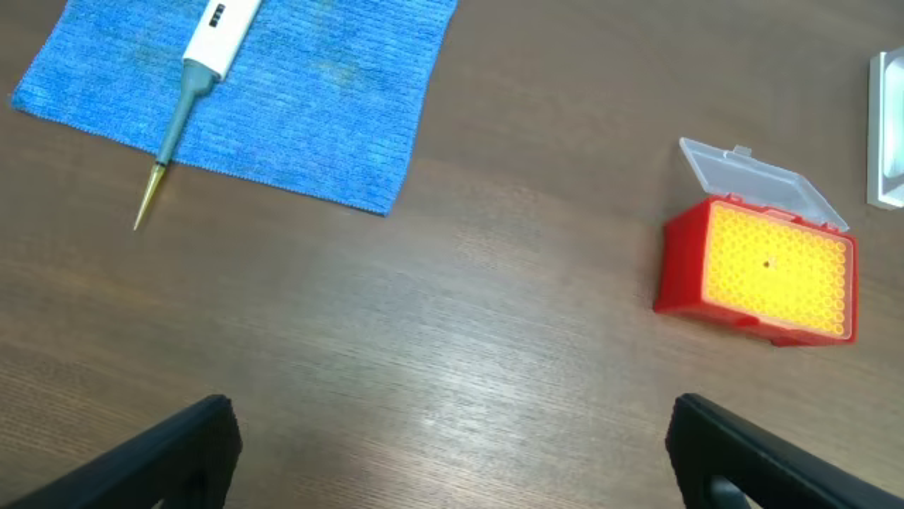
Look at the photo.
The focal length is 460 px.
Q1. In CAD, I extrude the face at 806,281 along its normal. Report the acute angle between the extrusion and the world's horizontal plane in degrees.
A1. 89

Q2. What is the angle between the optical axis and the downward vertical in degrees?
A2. 17

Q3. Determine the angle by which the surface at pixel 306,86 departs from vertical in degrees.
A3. 89

